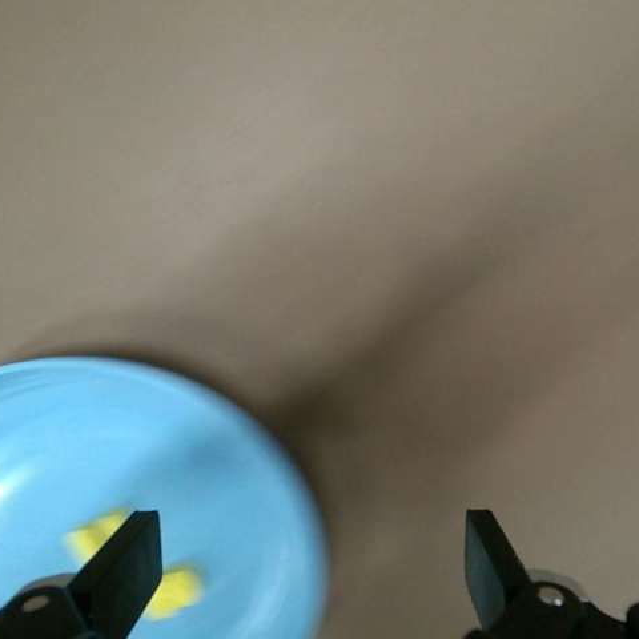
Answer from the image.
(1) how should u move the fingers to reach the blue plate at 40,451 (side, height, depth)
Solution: The move is 4.9 inches left, 0.1 inches up and 2.3 inches forward.
